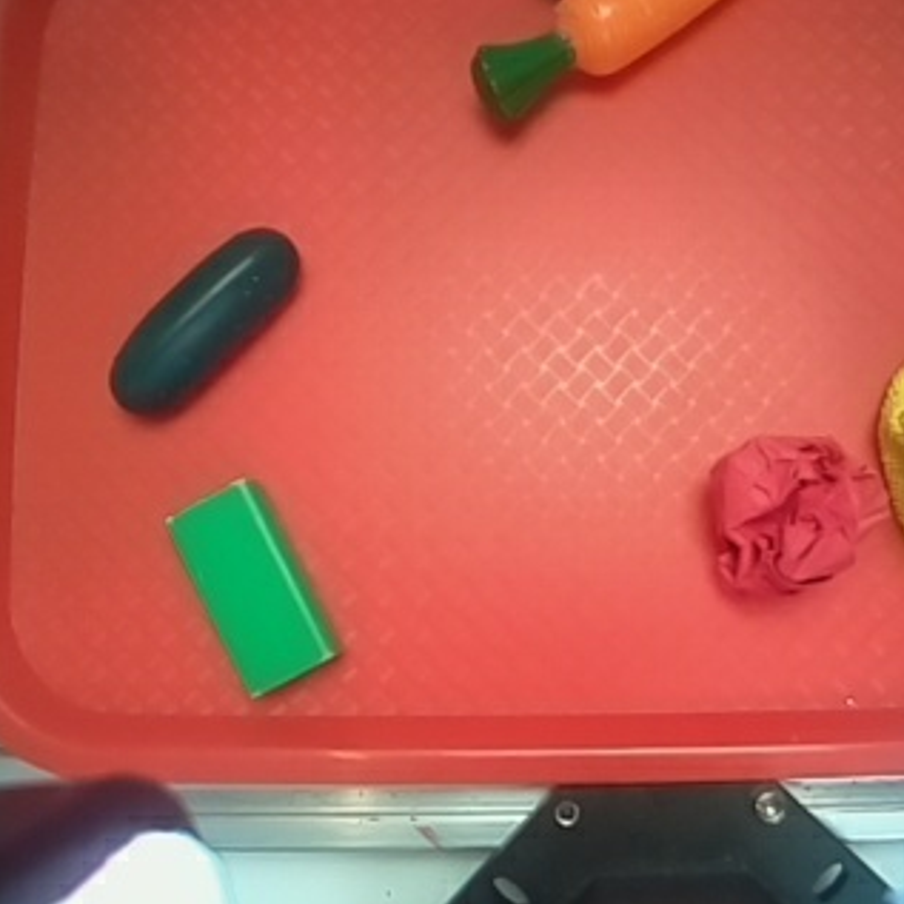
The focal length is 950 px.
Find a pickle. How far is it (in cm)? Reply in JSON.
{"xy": [203, 326], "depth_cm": 29.1}
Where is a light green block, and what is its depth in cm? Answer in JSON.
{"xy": [252, 586], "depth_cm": 29.0}
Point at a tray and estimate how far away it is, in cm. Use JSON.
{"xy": [574, 722], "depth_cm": 29.0}
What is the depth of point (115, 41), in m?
0.316
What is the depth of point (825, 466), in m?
0.275
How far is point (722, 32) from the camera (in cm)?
31.2
